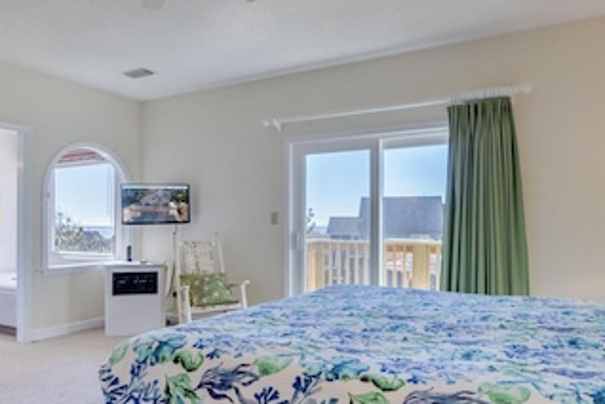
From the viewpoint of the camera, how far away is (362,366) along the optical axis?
1246 millimetres

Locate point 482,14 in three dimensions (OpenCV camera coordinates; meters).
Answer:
(1.18, -1.22, 3.38)

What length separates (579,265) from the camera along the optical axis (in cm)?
343

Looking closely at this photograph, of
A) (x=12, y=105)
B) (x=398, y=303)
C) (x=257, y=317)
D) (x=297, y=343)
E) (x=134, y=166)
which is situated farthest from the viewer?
(x=134, y=166)

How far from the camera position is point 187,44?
3942 mm

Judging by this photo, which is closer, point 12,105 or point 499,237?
point 499,237

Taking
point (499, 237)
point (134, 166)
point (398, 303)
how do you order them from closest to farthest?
point (398, 303)
point (499, 237)
point (134, 166)

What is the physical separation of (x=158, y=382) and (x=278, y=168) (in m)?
3.44

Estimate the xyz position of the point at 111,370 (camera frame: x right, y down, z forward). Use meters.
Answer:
(-0.60, 0.53, 1.53)

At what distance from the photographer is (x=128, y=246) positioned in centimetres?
543

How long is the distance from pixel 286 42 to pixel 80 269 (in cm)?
305

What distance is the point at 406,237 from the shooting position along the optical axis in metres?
4.19

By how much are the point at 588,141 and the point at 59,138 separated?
14.8ft

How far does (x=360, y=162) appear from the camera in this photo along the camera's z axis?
4.44 meters

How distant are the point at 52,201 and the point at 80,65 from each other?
4.46ft

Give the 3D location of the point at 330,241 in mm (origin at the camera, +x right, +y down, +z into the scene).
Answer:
(249, 368, 4543)

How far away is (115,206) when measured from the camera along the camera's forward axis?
5.58 m

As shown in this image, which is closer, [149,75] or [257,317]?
[257,317]

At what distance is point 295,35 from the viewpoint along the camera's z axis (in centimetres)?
376

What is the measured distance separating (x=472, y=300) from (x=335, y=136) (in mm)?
2352

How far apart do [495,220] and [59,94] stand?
408cm

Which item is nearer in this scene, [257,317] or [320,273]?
[257,317]

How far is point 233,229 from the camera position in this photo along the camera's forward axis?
5.03m
